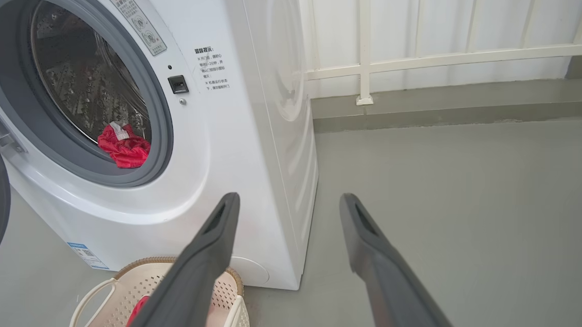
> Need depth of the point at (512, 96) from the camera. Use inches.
39.1 in
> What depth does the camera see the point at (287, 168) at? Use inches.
18.3 in
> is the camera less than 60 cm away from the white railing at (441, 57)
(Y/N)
N
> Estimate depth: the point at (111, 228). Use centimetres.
52.1 cm
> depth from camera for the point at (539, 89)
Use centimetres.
101.1 cm
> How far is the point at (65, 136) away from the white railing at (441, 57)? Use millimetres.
1272 mm
